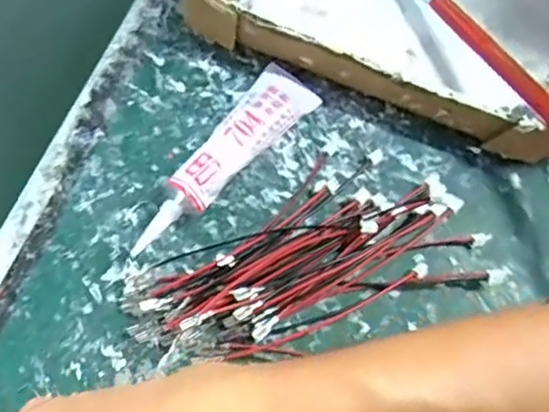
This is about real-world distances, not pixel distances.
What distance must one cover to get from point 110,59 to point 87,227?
0.107 meters

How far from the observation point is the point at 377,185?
1.130ft

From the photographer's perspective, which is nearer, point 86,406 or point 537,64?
point 86,406

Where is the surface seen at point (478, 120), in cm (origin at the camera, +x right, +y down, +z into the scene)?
(10.8, -4.6, 33.4)

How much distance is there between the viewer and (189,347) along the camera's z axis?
300 mm

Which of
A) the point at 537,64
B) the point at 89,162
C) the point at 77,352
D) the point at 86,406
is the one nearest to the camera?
the point at 86,406

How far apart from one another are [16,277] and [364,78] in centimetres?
22.0

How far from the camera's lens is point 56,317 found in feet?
0.977

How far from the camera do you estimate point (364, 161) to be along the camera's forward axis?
1.127 ft

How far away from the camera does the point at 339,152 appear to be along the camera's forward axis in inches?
13.59

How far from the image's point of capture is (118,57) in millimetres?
347

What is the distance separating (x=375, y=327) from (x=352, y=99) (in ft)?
0.434

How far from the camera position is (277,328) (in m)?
0.312

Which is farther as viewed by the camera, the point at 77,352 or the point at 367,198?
the point at 367,198

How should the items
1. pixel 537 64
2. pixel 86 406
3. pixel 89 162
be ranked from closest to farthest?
pixel 86 406 → pixel 89 162 → pixel 537 64

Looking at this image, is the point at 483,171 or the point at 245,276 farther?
the point at 483,171

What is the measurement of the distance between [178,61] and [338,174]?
116mm

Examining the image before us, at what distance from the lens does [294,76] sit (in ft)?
1.149

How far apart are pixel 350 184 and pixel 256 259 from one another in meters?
0.071

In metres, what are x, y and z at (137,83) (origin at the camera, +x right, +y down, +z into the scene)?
(-0.082, -0.073, 0.342)

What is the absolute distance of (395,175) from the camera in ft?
1.131

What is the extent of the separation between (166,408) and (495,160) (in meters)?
0.240

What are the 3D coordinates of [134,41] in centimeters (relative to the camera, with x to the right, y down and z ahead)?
(-8.5, -10.0, 35.1)
